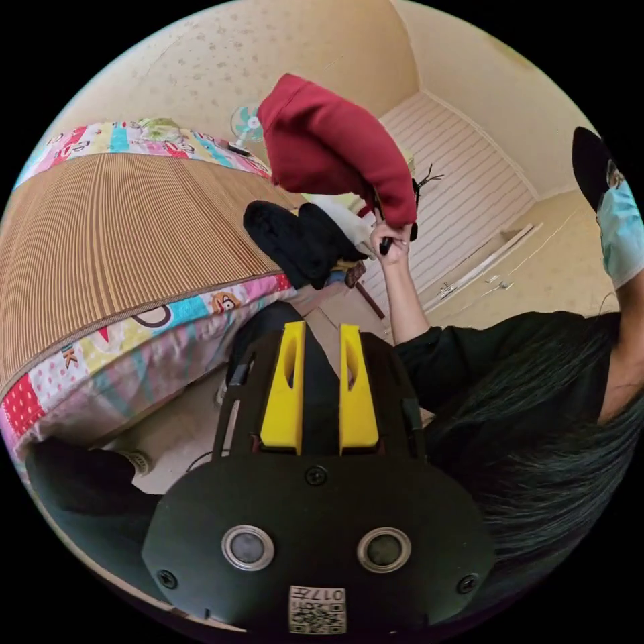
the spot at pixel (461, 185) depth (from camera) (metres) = 1.97
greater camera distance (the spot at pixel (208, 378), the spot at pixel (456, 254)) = spot at pixel (456, 254)
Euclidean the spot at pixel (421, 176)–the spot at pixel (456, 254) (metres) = 1.38
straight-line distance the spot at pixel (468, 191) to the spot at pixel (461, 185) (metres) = 0.15
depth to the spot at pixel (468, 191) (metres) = 1.95
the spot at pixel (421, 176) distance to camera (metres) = 2.18
